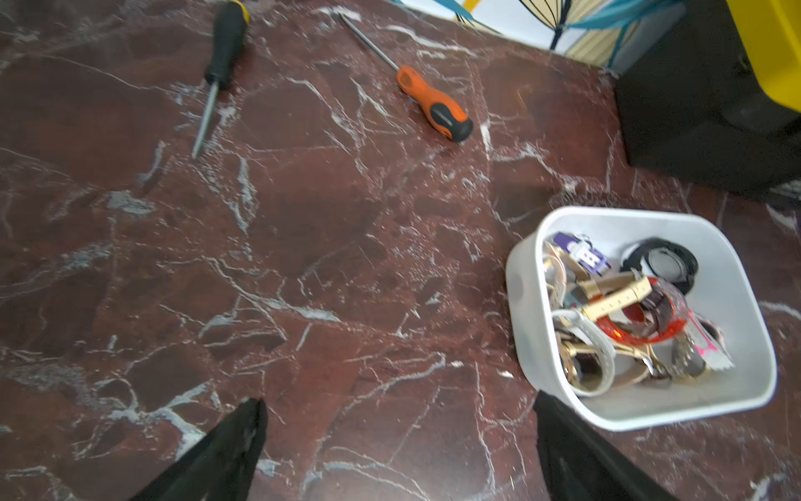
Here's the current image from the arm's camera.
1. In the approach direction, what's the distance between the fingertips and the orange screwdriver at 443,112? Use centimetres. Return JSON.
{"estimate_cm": 25.9}
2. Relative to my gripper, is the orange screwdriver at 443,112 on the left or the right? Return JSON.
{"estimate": "right"}
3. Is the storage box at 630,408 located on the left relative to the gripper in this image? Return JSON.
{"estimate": false}
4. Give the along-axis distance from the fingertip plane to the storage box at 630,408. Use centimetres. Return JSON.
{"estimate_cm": 8.4}
